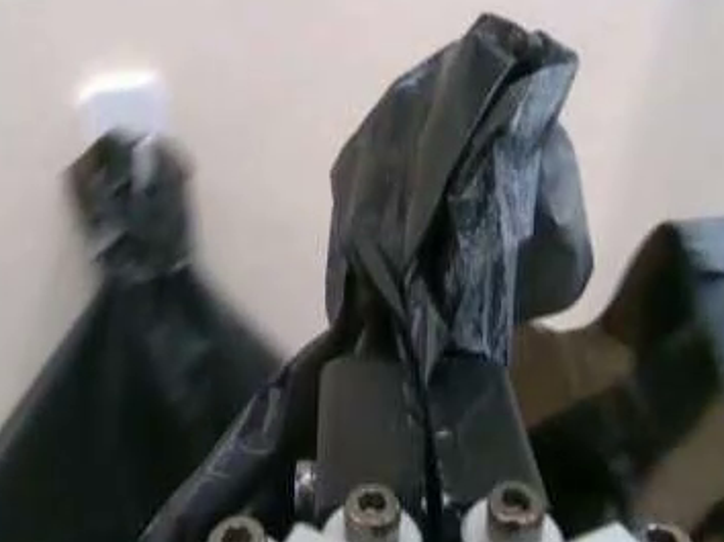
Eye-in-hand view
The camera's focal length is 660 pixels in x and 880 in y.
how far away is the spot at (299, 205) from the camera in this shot 47.9 cm
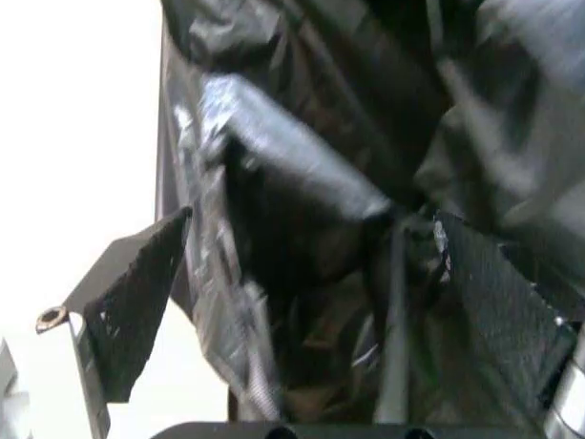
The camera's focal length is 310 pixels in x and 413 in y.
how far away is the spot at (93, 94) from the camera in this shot 21.2 cm
